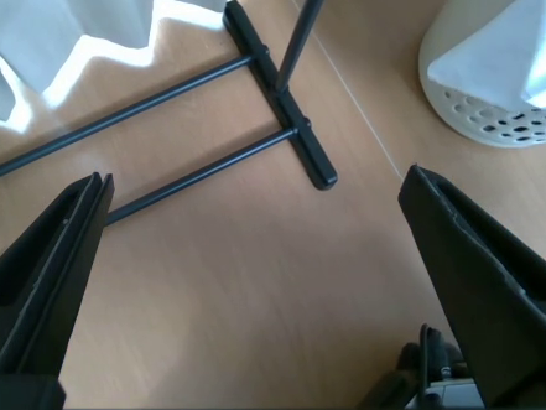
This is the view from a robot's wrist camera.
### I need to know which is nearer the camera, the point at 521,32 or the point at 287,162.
The point at 521,32.

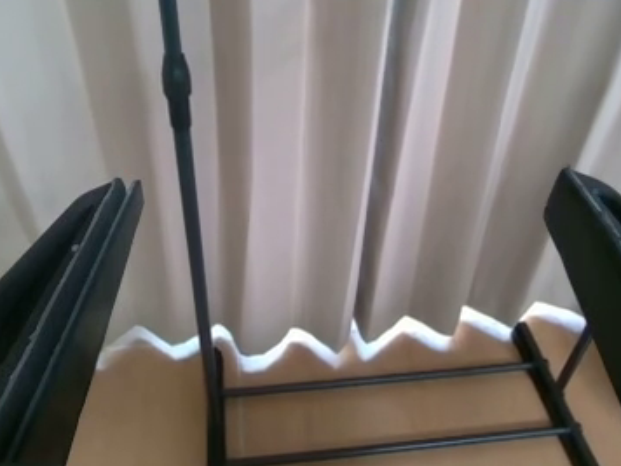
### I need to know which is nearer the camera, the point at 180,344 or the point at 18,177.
The point at 18,177.

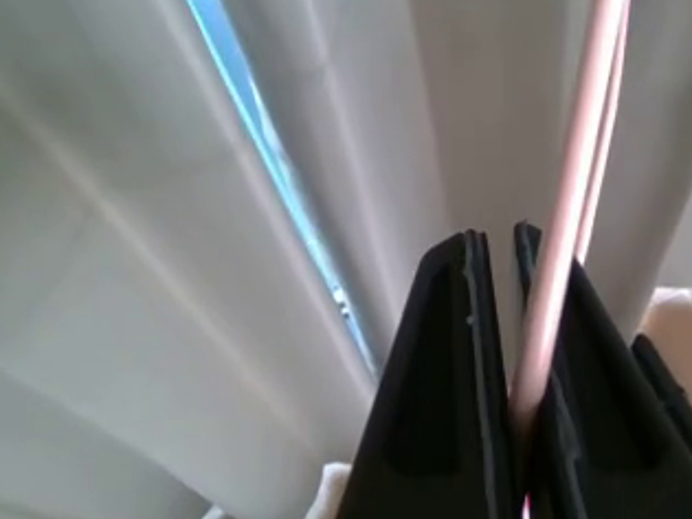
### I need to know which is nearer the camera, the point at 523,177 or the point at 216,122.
The point at 216,122.

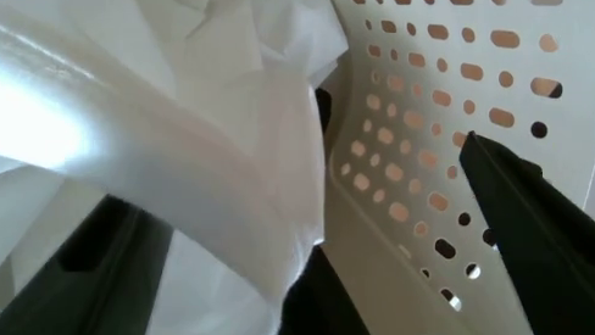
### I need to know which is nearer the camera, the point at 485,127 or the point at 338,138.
The point at 485,127.

